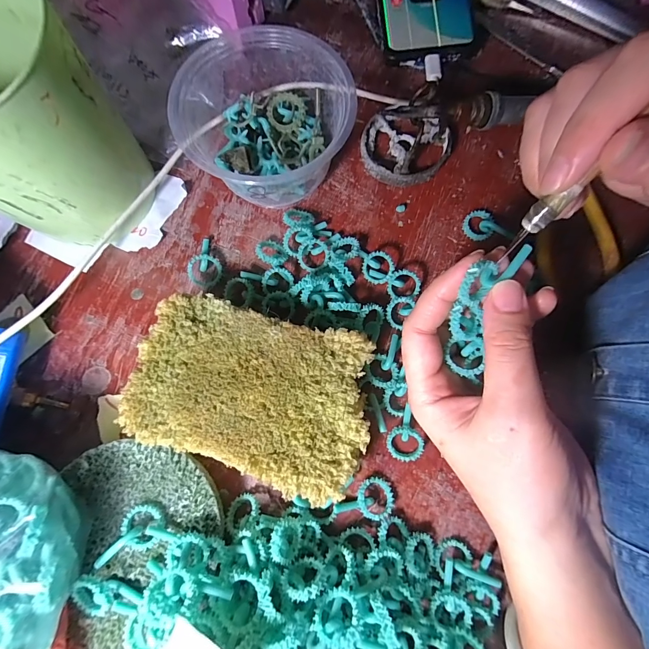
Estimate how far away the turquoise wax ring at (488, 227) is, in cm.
25.2
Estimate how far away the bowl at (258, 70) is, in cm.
24.1
